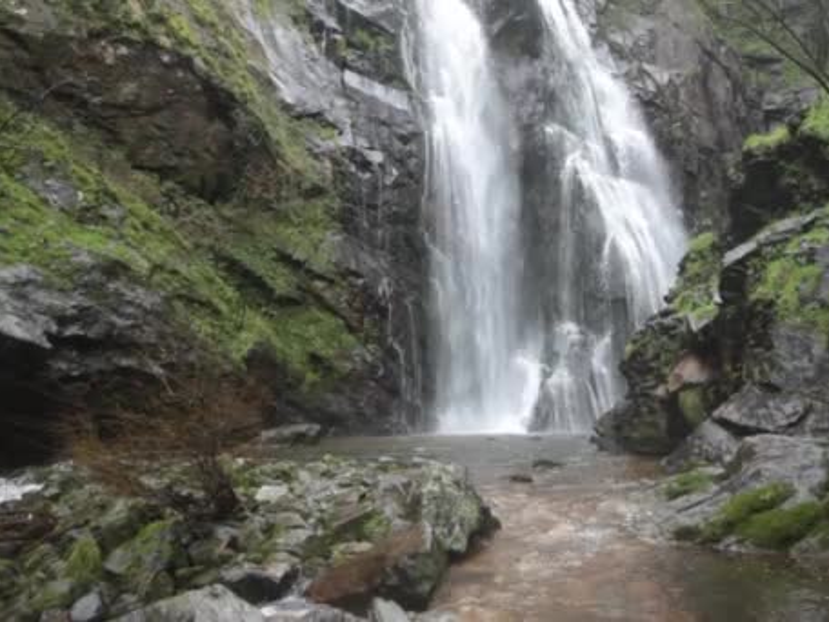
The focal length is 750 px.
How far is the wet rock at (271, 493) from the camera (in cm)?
794.1
